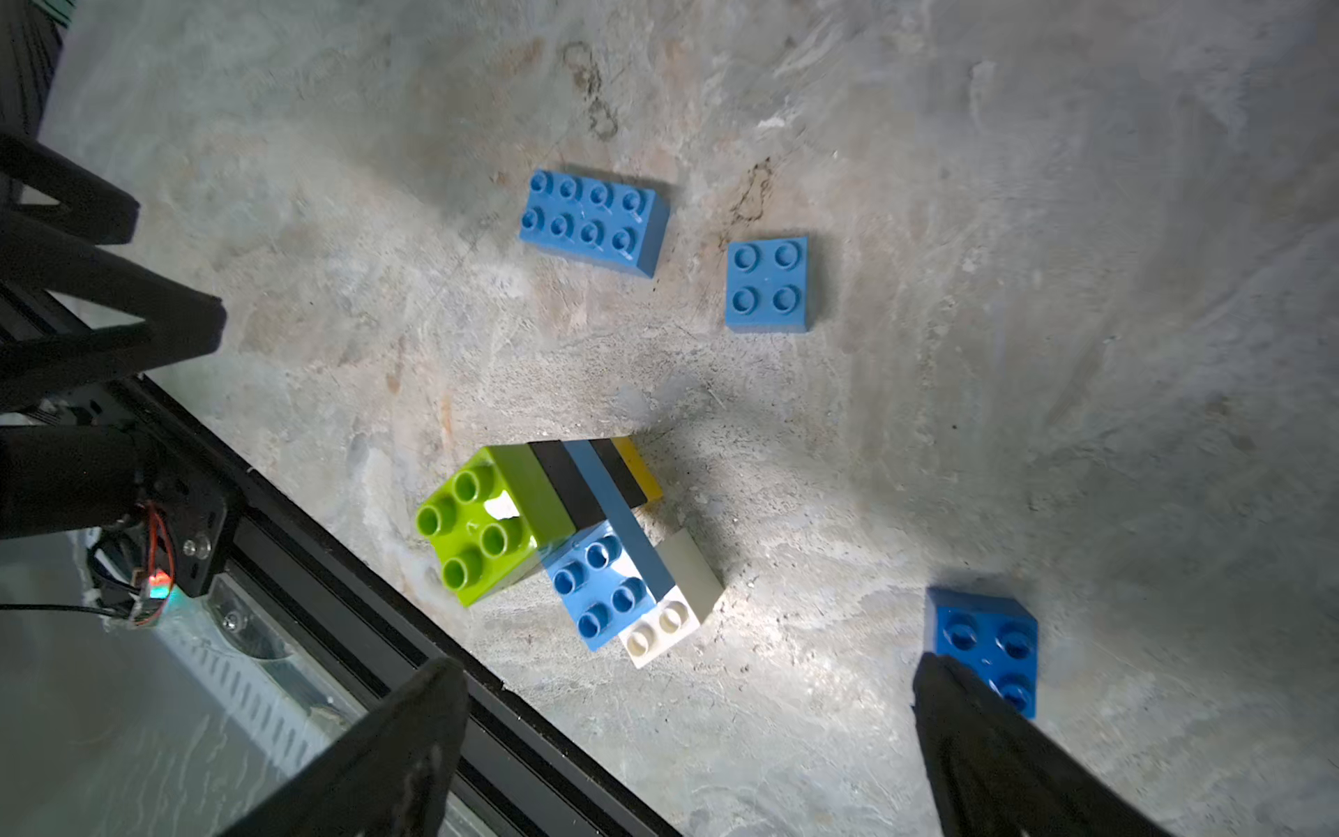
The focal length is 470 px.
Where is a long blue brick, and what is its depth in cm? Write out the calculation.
Pixel: (611, 501)
Edge pixels: (576, 441), (666, 593)
Span in the image = √((666 - 576)² + (593 - 441)²) = 177 px
Actual span ≈ 6.0 cm
Depth = focal length · actual span / span in the image = 470 · 6.0 / 177 = 15.9 cm
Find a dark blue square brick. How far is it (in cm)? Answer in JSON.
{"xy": [978, 629], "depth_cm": 16.5}
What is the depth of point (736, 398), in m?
0.207
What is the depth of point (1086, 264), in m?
0.171
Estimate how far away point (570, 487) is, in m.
0.152
